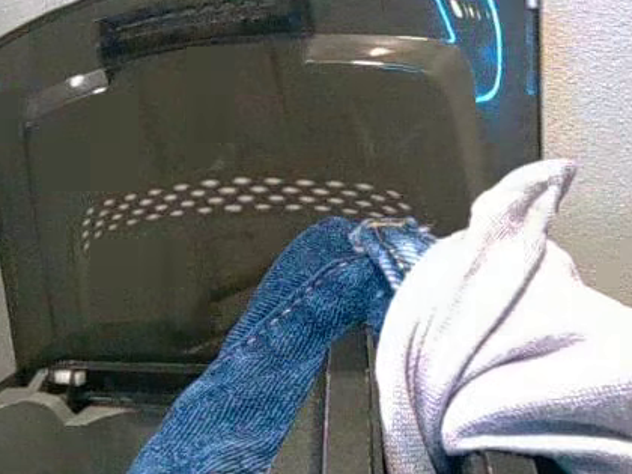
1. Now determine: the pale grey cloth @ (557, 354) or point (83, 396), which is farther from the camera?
Point (83, 396)
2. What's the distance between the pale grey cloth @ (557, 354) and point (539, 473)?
1.5 cm
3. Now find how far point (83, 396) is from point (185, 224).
16.9 cm
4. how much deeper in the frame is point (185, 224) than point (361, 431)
38.5 cm
